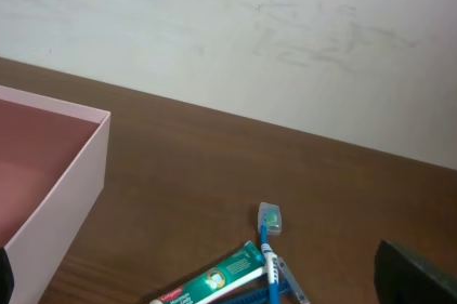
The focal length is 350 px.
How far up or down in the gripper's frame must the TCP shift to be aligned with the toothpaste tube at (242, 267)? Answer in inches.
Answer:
6.3 in down
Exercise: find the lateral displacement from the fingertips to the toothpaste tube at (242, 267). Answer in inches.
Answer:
2.1 in to the right
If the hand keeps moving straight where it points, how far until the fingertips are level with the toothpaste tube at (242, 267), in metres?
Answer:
0.162 m
